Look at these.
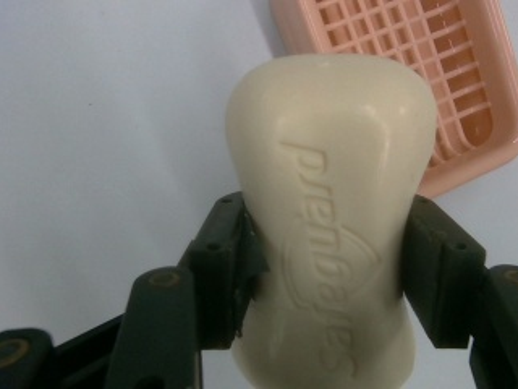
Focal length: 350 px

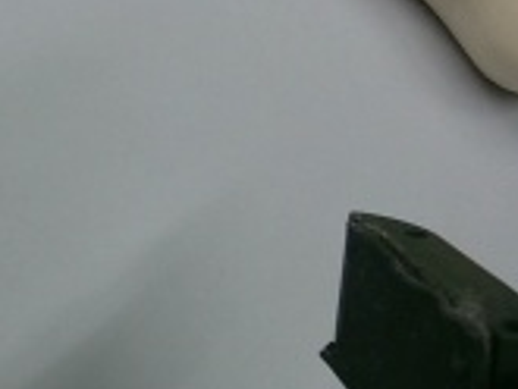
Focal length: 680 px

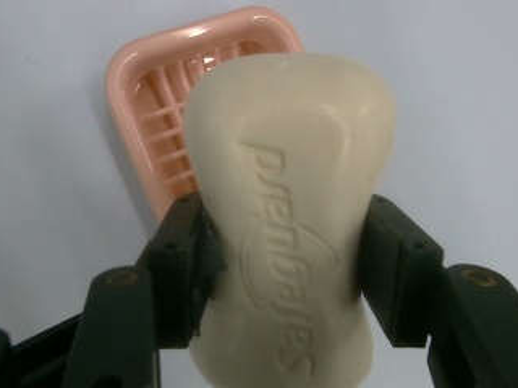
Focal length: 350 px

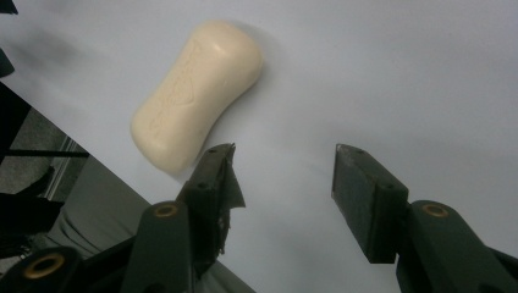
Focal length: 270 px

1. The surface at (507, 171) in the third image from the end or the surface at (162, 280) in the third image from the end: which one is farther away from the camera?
The surface at (507, 171) in the third image from the end.
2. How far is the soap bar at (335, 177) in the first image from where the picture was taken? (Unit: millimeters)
About 73 mm.
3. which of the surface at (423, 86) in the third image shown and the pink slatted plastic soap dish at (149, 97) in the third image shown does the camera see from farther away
The surface at (423, 86) in the third image shown.
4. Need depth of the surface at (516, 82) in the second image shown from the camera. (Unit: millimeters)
About 202 mm.
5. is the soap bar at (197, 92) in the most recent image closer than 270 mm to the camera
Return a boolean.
True
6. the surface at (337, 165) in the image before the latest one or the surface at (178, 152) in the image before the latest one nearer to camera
The surface at (337, 165) in the image before the latest one.
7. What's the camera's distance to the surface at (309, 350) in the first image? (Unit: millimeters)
About 82 mm.
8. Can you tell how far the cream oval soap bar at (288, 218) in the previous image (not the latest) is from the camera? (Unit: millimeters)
About 80 mm.
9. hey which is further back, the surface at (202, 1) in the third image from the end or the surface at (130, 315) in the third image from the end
The surface at (202, 1) in the third image from the end.
